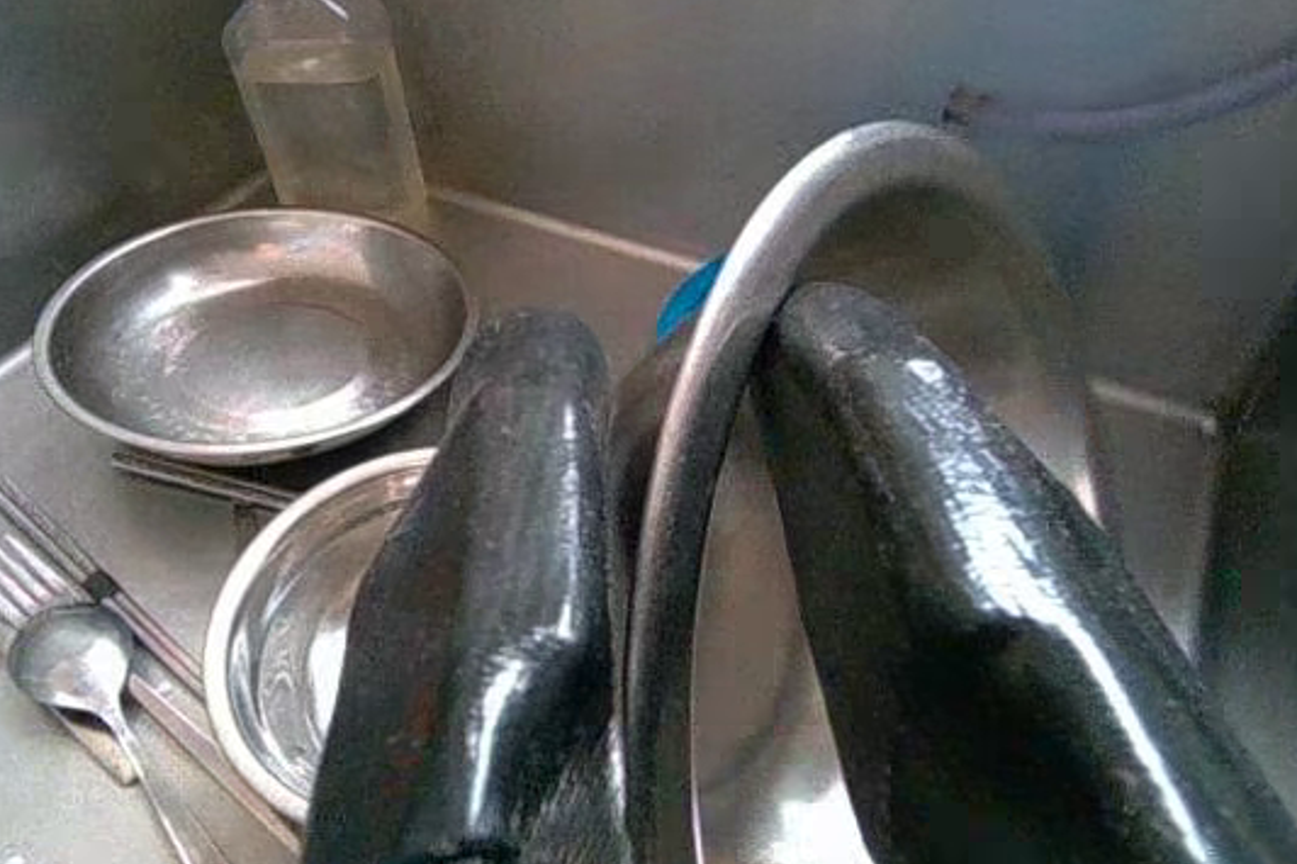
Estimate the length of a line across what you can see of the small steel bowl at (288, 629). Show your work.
Physical size ≈ 10.6 cm
Opposite edges: (238, 771), (344, 472)
Size in the image = √((344 - 238)² + (771 - 472)²) = 317 px
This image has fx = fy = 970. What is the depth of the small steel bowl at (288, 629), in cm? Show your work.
Depth = focal length × physical size / size in the image = 970 × 10.6 / 317 = 32.4 cm
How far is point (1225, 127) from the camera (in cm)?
32.7
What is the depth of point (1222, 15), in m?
0.310
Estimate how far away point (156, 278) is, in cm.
47.2
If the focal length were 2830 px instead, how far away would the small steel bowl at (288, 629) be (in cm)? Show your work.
Depth = focal length × physical size / size in the image = 2830 × 10.6 / 317 = 94.6 cm
